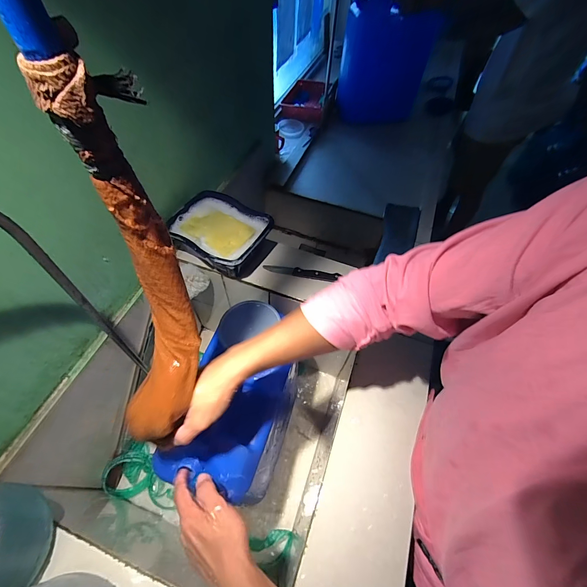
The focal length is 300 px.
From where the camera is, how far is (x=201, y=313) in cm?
94.6

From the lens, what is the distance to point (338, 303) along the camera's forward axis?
0.37m

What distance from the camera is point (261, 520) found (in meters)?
0.73

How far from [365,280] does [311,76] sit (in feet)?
5.76

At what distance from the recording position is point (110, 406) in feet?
2.73

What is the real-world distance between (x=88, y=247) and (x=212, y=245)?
218 mm

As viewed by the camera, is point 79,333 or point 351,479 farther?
point 79,333

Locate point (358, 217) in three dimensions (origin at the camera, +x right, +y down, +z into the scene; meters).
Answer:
(0.238, -0.276, 1.106)

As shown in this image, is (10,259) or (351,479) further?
(351,479)

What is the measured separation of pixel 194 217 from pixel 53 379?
407mm

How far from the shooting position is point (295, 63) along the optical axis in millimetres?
1487

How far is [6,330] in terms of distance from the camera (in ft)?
1.42

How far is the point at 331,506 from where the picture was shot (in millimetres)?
461

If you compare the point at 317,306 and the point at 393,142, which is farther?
the point at 393,142

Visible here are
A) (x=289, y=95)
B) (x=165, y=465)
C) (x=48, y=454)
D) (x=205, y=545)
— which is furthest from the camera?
(x=289, y=95)

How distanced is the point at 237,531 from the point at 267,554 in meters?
0.47

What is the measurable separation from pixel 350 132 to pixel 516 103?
1.993 feet

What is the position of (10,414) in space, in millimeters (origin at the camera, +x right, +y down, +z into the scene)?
(-439, 188, 471)

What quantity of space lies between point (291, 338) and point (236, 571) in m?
0.25

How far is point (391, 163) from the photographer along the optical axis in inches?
62.06

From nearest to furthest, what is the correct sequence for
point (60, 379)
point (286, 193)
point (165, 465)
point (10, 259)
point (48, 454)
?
point (10, 259) < point (165, 465) < point (60, 379) < point (48, 454) < point (286, 193)

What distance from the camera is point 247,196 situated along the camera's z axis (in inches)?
41.99

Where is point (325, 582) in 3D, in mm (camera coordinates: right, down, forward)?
(44, 389, 406)
